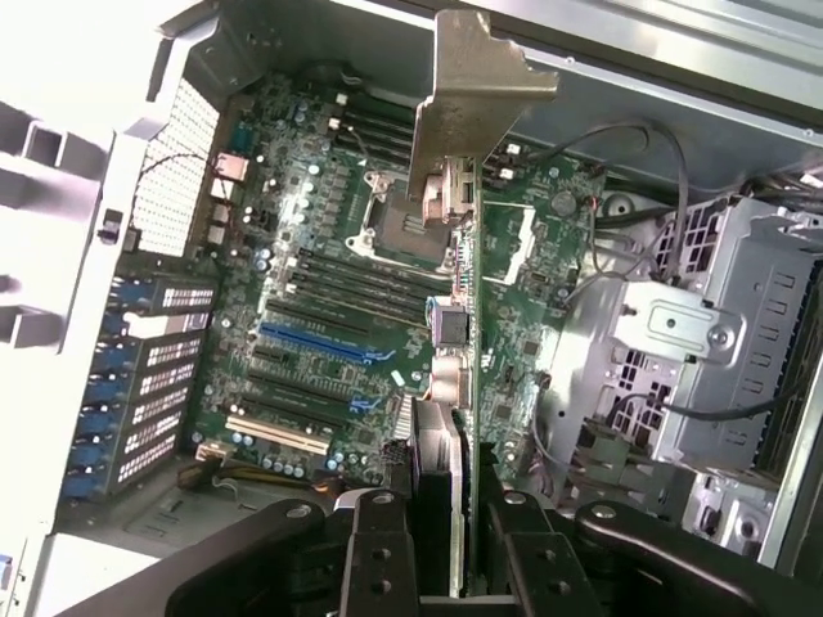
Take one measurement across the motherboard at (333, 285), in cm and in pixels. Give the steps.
Physical span ≈ 30.2 cm
Edge pixels: (203, 253), (556, 342)
Span in pixels = √((556 - 203)² + (342 - 253)²) = 364 px
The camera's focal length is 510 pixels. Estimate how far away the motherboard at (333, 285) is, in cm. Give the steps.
Distance = focal length · physical span / span in pixels = 510 · 30.2 / 364 = 42.3 cm
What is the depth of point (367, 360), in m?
0.414
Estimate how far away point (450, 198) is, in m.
0.129
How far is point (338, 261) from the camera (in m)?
0.421
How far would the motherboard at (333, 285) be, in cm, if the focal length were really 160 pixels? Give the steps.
Distance = focal length · physical span / span in pixels = 160 · 30.2 / 364 = 13.3 cm
